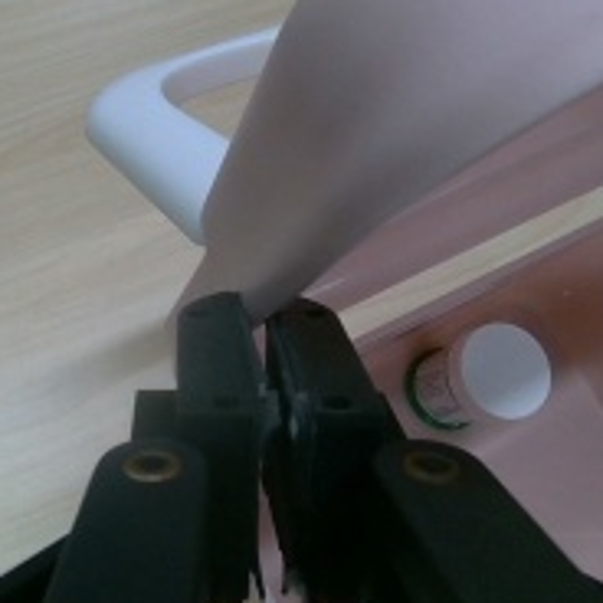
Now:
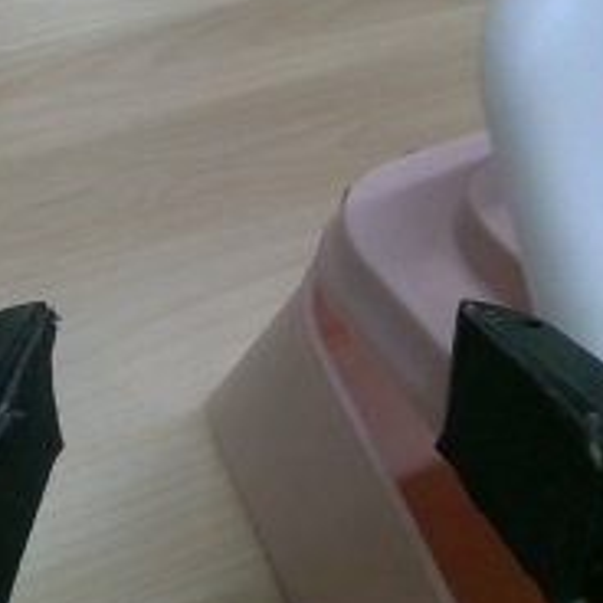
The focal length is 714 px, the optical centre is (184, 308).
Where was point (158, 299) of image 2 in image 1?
[128, 358]
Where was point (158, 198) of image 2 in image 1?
[128, 262]
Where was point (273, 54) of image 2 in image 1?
[237, 109]
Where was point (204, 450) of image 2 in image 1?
hidden
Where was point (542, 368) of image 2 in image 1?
on the gripper
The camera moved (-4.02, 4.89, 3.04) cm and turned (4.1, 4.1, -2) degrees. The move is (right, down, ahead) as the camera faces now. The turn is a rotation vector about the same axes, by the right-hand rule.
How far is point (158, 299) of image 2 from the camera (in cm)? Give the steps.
In image 1: (128, 358)
Lens distortion: small
Corrected for the turn = (128, 358) rotated by (-4.1, -4.1, 2) degrees = (73, 407)
Parallax in y = 407 - 299 = 108 px
Pixels from centre = 407 - 308 = 99 px
Depth = (focal length · move down - pixels from centre · move ahead) / parallax = (714 · 4.89 - 99 · 3.04) / 108 = (3491.46 - 300.96) / 108 = 3190.5 / 108 = 29.5 cm
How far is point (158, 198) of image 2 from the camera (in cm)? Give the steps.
In image 1: (128, 262)
Lens distortion: small
Corrected for the turn = (128, 262) rotated by (-4.1, -4.1, 2) degrees = (77, 310)
Parallax in y = 310 - 198 = 112 px
Pixels from centre = 310 - 308 = 2 px
Depth = (focal length · move down - pixels from centre · move ahead) / parallax = (714 · 4.89 - 2 · 3.04) / 112 = (3491.46 - 6.08) / 112 = 3485.38 / 112 = 31.1 cm
